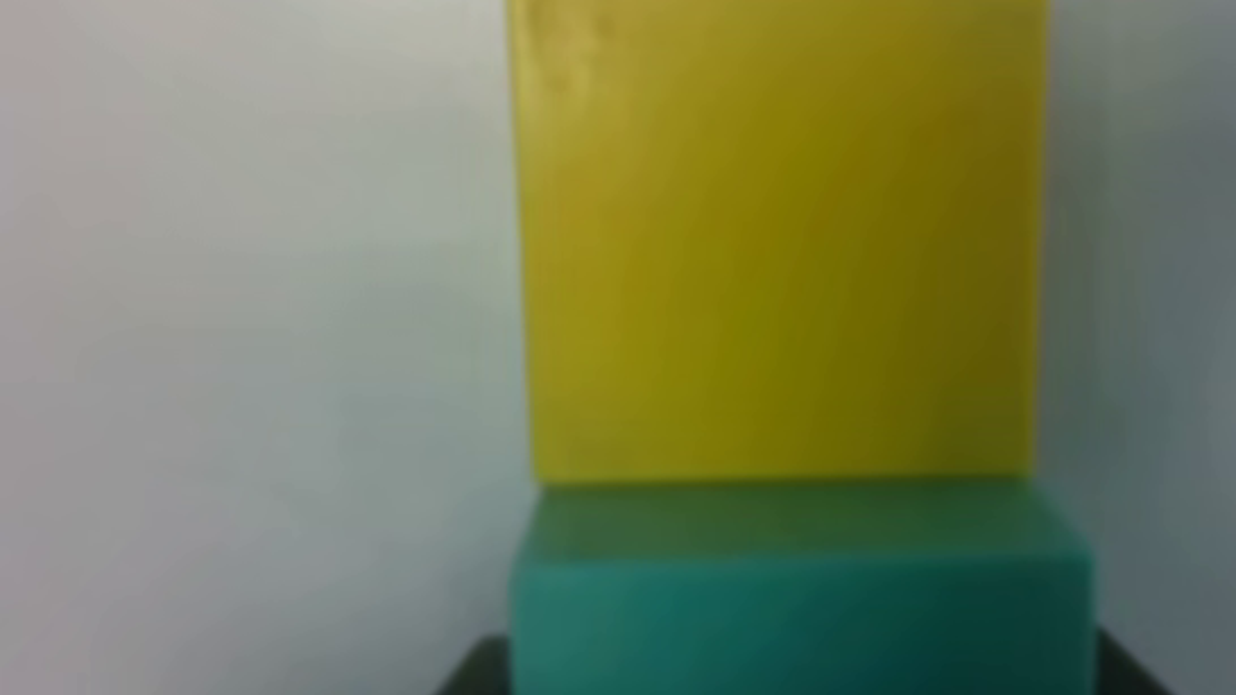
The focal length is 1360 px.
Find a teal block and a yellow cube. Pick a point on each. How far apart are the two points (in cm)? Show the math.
Teal block: pixel (822, 684), depth ≈ 10.2 cm
Yellow cube: pixel (782, 155), depth ≈ 10.7 cm
Offset in the image plane ≈ 4.0 cm
Depth offset = 10.7 - 10.2 = 0.5 cm
Total distance = sqrt(offset in the image plane^2 + depth offset^2) = sqrt(4.0^2 + 0.5^2) = 4.0 cm
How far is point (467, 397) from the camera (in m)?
0.144
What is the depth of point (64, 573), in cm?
14.6
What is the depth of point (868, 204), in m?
0.108
